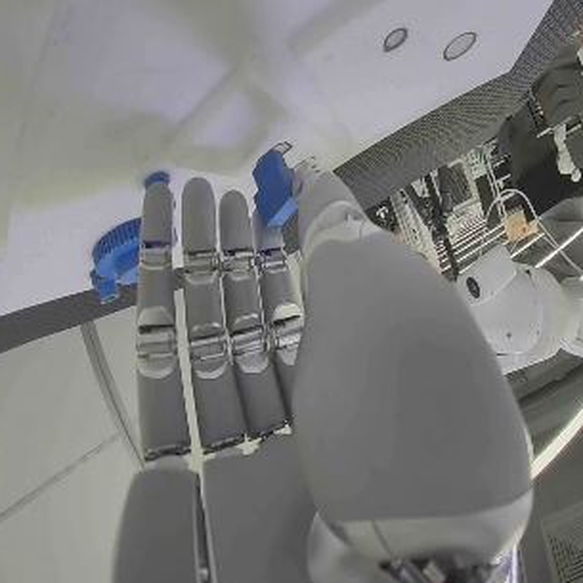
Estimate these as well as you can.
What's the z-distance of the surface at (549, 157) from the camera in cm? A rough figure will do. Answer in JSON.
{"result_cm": 160}

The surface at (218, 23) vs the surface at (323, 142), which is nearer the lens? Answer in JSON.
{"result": "surface at (218, 23)"}

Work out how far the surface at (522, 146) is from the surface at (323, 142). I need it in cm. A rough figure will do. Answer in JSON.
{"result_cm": 296}

